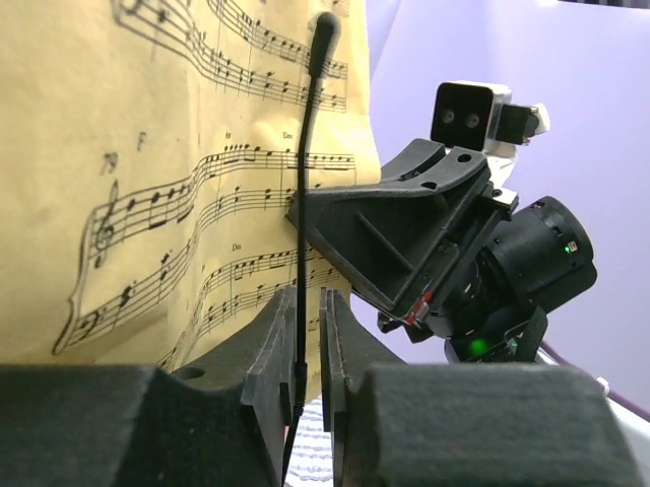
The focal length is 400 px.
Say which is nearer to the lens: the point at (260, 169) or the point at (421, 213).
point at (260, 169)
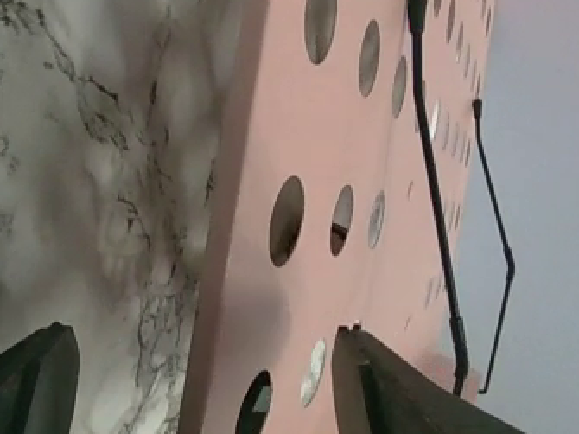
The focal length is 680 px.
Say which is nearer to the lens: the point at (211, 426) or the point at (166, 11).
point at (211, 426)
